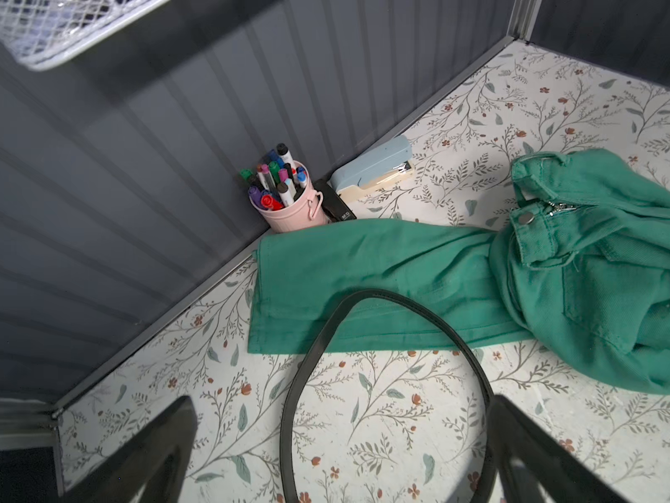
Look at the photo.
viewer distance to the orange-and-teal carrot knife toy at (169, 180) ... Not in this picture.
line length the surface at (467, 143) to the belt at (375, 294) ... 0.328 meters.
